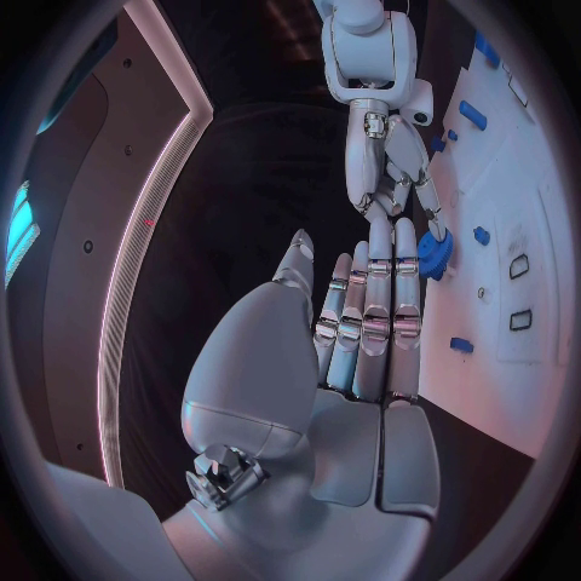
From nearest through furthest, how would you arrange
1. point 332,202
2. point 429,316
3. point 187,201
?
point 429,316
point 332,202
point 187,201

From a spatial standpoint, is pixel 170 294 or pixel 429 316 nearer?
pixel 429 316

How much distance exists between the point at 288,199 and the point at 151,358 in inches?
42.52

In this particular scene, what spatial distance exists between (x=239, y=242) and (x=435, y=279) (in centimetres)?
73.0

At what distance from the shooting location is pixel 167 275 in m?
0.829

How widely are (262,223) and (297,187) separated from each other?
211mm

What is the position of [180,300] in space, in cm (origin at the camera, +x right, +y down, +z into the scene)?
(-60.5, 3.7, 76.6)

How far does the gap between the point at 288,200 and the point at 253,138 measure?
512 mm

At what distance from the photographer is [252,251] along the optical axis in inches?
27.78

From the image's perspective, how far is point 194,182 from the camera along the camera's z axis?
3.021 ft

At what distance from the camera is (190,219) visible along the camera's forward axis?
85.5cm

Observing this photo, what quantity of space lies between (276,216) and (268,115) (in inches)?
27.61

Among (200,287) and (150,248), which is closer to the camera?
(200,287)

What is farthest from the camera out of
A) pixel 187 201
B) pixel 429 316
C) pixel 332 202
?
pixel 187 201

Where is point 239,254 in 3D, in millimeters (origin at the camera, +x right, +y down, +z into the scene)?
(-249, -136, 720)

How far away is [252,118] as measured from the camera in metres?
0.898

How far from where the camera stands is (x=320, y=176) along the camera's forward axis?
683 millimetres

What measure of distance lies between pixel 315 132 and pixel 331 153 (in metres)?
0.169

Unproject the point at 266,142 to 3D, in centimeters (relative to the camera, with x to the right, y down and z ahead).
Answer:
(-15.8, -70.2, 80.8)

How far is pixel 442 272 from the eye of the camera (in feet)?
0.622

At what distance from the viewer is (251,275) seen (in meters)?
0.687

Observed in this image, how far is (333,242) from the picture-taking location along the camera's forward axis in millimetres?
622

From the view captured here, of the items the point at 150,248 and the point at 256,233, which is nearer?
the point at 256,233
